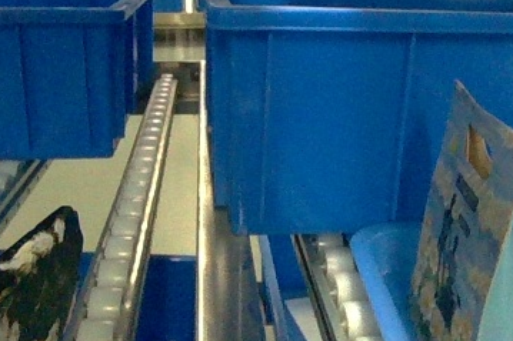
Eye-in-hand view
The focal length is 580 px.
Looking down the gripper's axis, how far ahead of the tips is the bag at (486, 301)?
Approximately 0.097 m.
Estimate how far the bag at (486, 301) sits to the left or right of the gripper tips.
0.087 m to the right.
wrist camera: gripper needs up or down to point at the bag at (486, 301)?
Down.
